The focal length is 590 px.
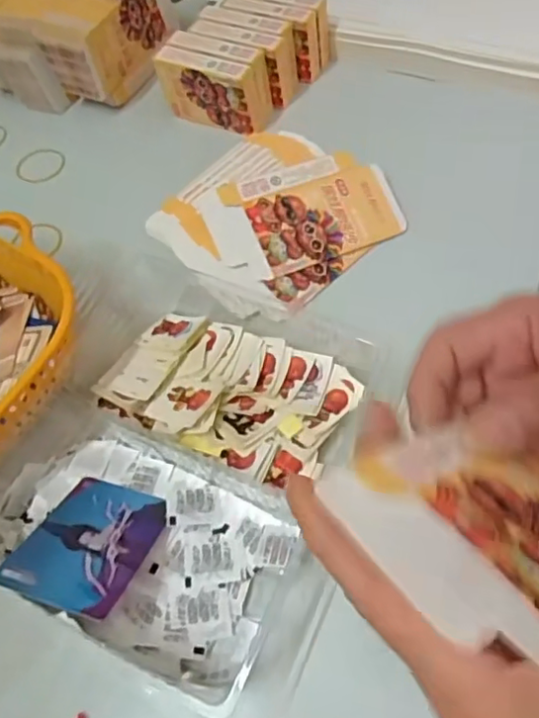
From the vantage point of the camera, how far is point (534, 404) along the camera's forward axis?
0.23 m

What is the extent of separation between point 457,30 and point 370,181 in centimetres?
35.7

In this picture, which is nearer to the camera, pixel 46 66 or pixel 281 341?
pixel 281 341

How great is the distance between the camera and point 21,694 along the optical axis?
356mm

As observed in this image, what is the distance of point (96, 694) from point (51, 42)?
50.9cm

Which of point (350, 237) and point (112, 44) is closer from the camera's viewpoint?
point (350, 237)

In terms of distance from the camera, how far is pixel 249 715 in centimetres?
33.5

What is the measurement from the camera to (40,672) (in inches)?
14.24

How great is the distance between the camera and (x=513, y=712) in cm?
18.0

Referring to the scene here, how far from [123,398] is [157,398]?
2.2 cm

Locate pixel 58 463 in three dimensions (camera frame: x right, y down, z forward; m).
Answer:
(-0.133, 0.064, 0.400)

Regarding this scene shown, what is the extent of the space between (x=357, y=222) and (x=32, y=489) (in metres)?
0.29

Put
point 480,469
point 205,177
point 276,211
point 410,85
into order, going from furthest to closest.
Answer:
point 410,85
point 205,177
point 276,211
point 480,469

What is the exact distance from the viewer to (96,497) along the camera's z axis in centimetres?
37.5

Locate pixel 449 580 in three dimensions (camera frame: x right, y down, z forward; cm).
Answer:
(5.1, 6.2, 17.1)

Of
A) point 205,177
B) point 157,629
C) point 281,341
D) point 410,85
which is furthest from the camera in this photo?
point 410,85

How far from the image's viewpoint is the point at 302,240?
45.0 cm

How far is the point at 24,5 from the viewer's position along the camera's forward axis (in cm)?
55.4

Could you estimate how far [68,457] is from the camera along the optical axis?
404 mm

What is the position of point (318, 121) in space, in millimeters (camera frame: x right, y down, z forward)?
(50, -245, 585)

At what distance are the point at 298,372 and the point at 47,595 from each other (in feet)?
0.61

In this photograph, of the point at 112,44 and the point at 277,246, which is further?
the point at 112,44

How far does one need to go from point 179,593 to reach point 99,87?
1.482 feet
